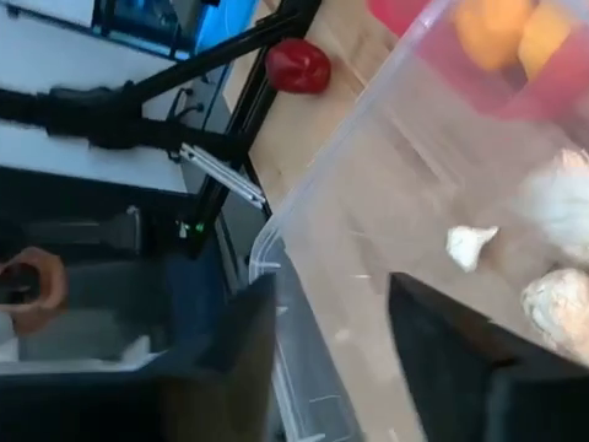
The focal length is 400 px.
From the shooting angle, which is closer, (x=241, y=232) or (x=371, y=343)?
(x=371, y=343)

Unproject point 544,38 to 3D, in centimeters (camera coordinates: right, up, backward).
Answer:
(14.7, 10.7, -23.0)

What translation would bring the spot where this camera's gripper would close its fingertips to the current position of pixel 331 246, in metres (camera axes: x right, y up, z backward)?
(0.031, -0.010, -0.357)

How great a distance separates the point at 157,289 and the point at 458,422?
2197mm

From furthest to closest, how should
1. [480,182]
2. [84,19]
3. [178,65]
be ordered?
[84,19] > [178,65] > [480,182]

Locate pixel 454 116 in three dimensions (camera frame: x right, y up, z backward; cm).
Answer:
(13.7, 9.0, -33.7)

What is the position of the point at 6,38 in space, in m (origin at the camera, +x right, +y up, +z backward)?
(-1.961, 1.242, -2.744)

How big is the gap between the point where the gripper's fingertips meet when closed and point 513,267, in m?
0.230

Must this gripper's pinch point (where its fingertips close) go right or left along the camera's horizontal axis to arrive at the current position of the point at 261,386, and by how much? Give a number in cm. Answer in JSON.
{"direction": "left", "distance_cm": 2.0}

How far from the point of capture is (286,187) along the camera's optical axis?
1.827ft

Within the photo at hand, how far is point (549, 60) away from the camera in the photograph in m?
0.216

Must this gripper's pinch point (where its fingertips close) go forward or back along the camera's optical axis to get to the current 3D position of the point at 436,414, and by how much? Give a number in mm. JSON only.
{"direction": "back", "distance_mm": 31}

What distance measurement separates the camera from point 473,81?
288 millimetres

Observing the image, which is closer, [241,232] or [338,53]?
[338,53]

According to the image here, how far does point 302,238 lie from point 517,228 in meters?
0.277

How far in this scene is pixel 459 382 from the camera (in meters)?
0.068

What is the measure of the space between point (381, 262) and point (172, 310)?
1.786 meters

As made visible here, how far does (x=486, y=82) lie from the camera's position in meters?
0.282

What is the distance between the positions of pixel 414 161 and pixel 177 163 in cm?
347.8

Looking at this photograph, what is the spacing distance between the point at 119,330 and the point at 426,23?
81.37 inches

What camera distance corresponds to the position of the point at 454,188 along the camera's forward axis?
0.332m

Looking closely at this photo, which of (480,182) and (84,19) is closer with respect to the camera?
(480,182)

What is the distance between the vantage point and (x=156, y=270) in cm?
211.2

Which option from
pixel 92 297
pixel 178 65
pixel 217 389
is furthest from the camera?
pixel 92 297

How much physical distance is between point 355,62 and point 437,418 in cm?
43.6

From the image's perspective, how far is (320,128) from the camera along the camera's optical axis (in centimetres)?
49.8

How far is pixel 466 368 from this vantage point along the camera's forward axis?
6.5 cm
